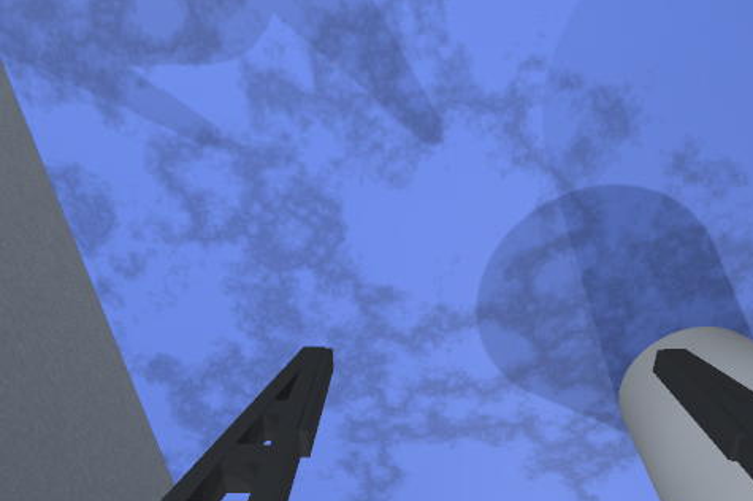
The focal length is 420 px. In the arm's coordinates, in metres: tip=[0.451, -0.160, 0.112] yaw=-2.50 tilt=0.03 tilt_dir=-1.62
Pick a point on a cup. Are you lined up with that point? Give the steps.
Cup: pixel (690, 458)
Spot straight below the gripper: (452, 242)
Error right in the picture ≈ 0.072 m
Error up in the picture ≈ -0.056 m
Picture right, in the arm's axes = (cos(yaw), sin(yaw)) = (cos(-2.50), sin(-2.50)) = (-0.801, -0.598)
Picture up, in the arm's axes = (-sin(yaw), cos(yaw)) = (0.598, -0.801)
Move = error right × picture right + error up × picture up = 0.072 × (-0.801, -0.598) + (-0.056) × (0.598, -0.801) = (-0.091, 0.002) m
Target = tip + move = (0.451, -0.160) + (-0.091, 0.002) = (0.360, -0.158) m
Length of the move = √((-0.091)² + 0.002²) = 0.091 m
Lined up (within 0.02 m)? 0.091 ≥ 0.02, so no
